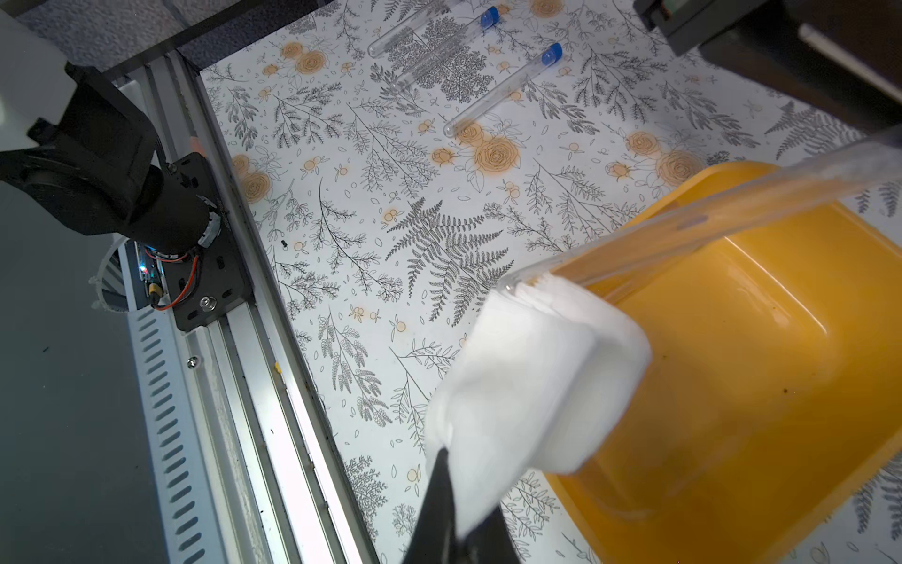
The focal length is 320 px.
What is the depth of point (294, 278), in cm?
30.3
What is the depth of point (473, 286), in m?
0.279
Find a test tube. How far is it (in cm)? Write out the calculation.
Location: (546, 59)
Edge pixels: (444, 133), (561, 47)
Apparent size = √((561 − 444)² + (133 − 47)²) = 145 px
Real size ≈ 15.8 cm
Distance = focal length × real size ÷ apparent size = 320 × 15.8 ÷ 145 = 34.9 cm
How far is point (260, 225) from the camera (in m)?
0.329
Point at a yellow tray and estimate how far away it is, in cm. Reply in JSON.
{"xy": [759, 426], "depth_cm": 21.8}
